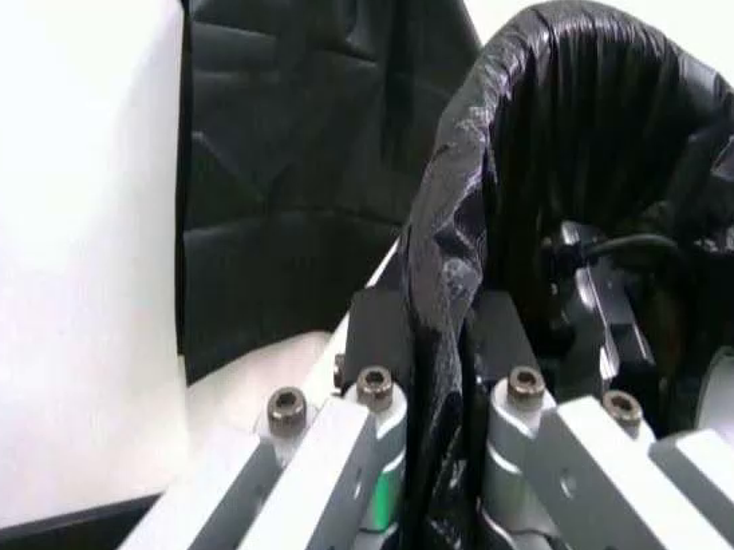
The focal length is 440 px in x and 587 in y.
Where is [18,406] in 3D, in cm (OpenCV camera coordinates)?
(-31.3, 8.8, 39.9)

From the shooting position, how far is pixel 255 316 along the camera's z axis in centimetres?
43.3

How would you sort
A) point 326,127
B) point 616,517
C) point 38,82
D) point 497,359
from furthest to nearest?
1. point 326,127
2. point 38,82
3. point 497,359
4. point 616,517

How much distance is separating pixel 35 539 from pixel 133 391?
14.8 centimetres

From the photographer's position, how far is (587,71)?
155 mm

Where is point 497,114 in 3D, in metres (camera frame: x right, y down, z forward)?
(0.040, -0.036, 0.130)

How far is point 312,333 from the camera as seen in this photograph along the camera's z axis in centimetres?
50.3

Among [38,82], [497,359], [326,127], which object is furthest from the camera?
[326,127]

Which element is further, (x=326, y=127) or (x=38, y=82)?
(x=326, y=127)

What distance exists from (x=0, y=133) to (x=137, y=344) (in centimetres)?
16.8

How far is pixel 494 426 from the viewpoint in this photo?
8.6 centimetres

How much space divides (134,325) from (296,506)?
412 millimetres

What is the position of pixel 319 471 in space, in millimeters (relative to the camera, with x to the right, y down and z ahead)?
(-7, 24, 69)

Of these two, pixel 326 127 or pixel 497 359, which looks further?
pixel 326 127

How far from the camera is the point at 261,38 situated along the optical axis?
0.345 metres

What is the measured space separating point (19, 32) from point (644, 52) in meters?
0.387

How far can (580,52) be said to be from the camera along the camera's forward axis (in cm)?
15.1

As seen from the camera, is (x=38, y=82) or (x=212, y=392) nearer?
(x=38, y=82)

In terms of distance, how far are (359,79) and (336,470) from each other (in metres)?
0.375

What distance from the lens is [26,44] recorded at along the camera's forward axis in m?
0.319

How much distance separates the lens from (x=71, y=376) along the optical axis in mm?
410

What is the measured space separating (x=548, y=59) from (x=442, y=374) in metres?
0.099

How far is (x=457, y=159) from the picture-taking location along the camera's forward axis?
11.7cm
